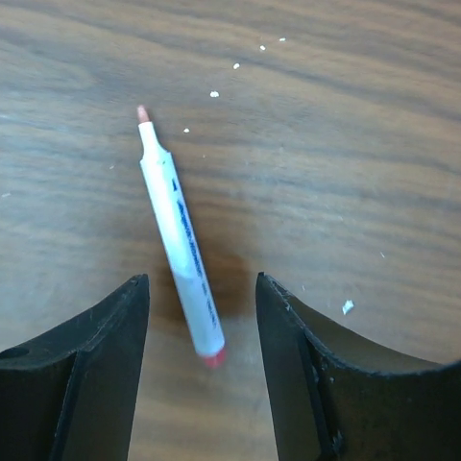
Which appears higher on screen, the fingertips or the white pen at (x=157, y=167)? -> the white pen at (x=157, y=167)
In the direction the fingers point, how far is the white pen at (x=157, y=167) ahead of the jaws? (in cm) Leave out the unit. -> 3.6
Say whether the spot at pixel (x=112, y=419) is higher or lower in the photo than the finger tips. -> lower
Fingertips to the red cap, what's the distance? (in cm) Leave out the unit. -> 4.4
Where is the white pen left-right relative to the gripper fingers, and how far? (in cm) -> 1.8 left
